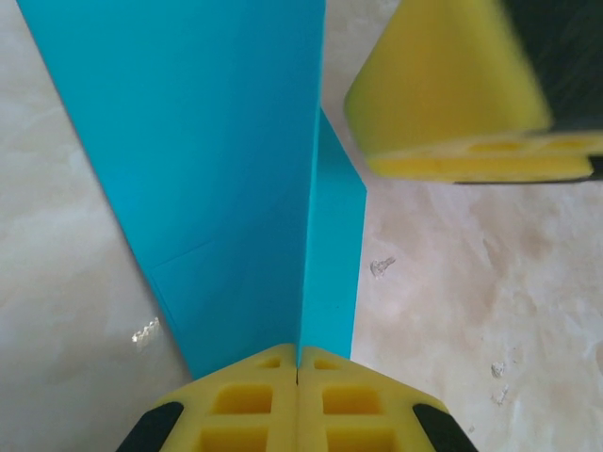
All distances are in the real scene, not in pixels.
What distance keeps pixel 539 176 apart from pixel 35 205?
0.136m

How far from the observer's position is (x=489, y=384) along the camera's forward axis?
153mm

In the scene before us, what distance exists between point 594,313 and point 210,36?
25.2cm

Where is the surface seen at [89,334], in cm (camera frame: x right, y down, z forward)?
(-5.2, 2.6, 9.2)

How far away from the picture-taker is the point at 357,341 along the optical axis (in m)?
0.129

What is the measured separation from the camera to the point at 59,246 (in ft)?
0.312

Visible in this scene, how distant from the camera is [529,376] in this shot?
0.167 m

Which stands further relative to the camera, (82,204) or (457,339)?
(457,339)

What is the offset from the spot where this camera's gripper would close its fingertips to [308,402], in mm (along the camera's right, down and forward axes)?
(1, -4, -29)

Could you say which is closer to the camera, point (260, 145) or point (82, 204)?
point (82, 204)

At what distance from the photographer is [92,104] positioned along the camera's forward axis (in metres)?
0.110

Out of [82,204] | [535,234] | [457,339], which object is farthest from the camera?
[535,234]

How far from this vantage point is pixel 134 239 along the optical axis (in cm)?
10.4

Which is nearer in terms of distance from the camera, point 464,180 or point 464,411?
point 464,180

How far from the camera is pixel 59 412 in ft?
0.276

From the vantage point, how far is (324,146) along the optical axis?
0.150 metres

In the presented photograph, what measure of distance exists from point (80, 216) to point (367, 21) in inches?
7.02

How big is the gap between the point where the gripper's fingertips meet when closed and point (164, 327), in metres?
0.038

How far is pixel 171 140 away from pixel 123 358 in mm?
66

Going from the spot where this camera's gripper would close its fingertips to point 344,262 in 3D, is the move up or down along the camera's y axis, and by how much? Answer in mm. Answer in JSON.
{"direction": "up", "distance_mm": 22}

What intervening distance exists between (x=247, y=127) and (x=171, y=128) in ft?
0.087

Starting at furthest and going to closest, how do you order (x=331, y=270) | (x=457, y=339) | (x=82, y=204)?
1. (x=457, y=339)
2. (x=331, y=270)
3. (x=82, y=204)

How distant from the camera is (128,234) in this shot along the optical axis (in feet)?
0.339

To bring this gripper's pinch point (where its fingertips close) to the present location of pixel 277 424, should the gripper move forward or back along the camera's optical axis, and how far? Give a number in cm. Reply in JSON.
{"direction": "back", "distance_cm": 3.5}

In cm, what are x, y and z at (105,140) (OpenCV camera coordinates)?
(-5.6, -2.6, 10.8)

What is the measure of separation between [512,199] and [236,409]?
20.1cm

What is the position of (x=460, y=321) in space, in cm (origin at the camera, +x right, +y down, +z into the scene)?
(7.0, 3.9, 15.7)
